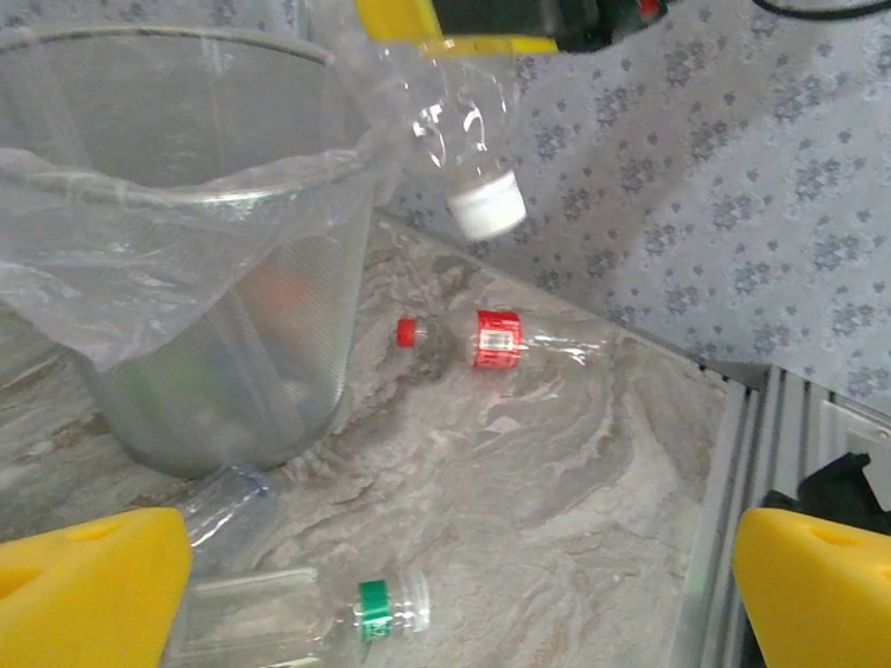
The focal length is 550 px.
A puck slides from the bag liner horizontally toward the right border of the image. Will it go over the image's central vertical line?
yes

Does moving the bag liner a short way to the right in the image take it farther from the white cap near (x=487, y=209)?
no

